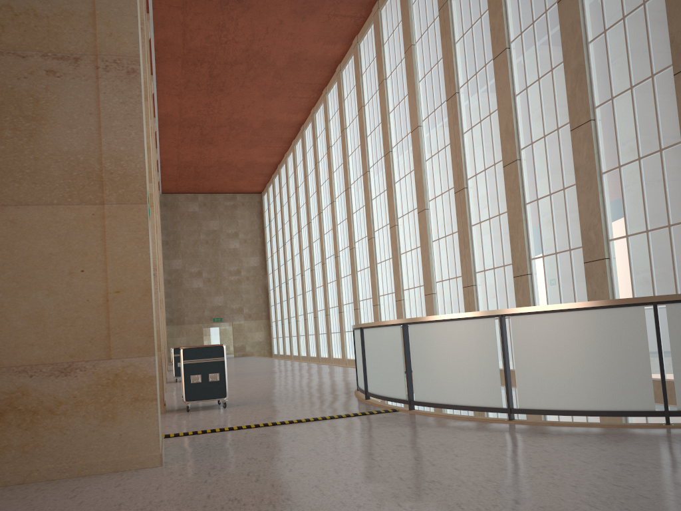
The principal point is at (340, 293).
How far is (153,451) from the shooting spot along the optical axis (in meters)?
7.78

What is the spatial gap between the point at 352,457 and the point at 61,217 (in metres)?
4.92

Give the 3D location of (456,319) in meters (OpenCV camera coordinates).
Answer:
(1.98, 0.44, 10.02)

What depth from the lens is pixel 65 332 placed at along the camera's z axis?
25.0 feet

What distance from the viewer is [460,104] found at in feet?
69.7

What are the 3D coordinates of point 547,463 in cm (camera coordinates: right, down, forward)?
(225, 184, 639)

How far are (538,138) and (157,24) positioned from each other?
68.1ft

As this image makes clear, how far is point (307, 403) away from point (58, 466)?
276 inches

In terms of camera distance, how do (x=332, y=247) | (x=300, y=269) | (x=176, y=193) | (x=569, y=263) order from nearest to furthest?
(x=569, y=263) < (x=332, y=247) < (x=300, y=269) < (x=176, y=193)

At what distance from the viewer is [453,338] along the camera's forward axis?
10114 mm

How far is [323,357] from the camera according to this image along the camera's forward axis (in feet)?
138

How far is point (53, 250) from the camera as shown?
7.67 metres

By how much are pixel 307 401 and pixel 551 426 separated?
6905 mm

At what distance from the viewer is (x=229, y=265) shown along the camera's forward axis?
62.0 metres

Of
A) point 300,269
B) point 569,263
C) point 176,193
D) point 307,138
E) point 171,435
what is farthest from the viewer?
point 176,193

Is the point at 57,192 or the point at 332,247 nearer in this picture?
the point at 57,192

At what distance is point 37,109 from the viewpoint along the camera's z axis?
7.77 m

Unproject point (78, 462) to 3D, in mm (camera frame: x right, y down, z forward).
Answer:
(-3348, 2151, 7511)

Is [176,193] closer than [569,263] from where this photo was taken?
No

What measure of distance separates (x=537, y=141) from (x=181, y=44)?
21.6 meters

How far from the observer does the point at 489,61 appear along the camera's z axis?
19.3m

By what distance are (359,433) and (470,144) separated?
47.3 feet
